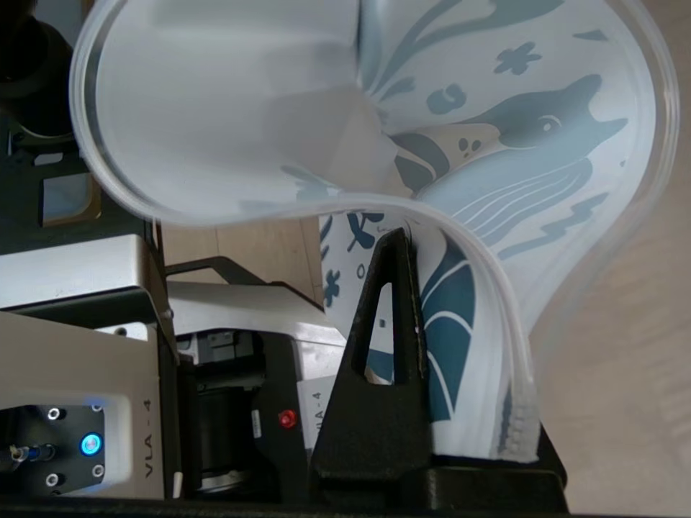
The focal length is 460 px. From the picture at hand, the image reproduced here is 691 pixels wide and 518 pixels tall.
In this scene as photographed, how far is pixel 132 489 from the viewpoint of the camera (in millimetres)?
352

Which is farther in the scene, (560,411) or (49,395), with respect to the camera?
(49,395)

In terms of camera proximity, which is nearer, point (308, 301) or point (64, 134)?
point (64, 134)

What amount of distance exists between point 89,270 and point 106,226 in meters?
0.05

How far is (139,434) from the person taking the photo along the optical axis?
381mm

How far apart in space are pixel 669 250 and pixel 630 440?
10.4cm

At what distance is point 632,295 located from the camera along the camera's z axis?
0.23 metres

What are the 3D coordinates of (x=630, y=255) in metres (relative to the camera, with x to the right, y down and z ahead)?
(0.155, -0.002, 0.241)

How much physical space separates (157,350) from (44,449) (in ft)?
0.40

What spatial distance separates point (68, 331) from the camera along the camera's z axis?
0.32 metres

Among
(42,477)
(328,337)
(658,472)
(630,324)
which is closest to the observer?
(658,472)

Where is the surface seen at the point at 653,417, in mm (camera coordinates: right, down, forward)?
(149, 77, 212)

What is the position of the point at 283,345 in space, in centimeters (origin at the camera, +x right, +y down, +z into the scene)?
(-10.4, 15.0, 81.3)

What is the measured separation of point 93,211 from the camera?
0.48 metres

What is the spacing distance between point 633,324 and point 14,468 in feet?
1.57

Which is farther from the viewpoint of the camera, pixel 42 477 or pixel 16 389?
pixel 42 477

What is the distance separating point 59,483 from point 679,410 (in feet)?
1.54

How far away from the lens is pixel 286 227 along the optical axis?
1222mm

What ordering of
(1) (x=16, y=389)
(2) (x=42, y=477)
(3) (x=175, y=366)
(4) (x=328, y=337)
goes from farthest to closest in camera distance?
(4) (x=328, y=337) > (3) (x=175, y=366) > (2) (x=42, y=477) > (1) (x=16, y=389)

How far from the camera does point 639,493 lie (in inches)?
7.95

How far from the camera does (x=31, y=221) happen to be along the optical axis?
0.48m

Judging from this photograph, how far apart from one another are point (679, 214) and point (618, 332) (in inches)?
3.15

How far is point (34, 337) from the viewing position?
0.927 feet
